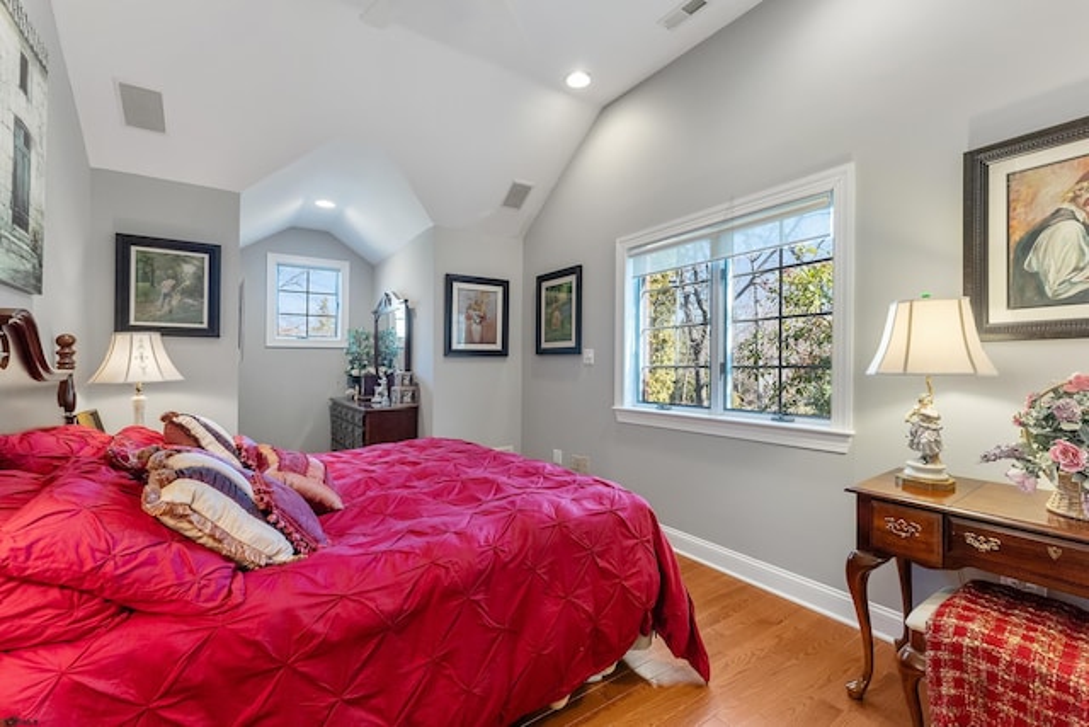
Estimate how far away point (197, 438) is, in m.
1.626
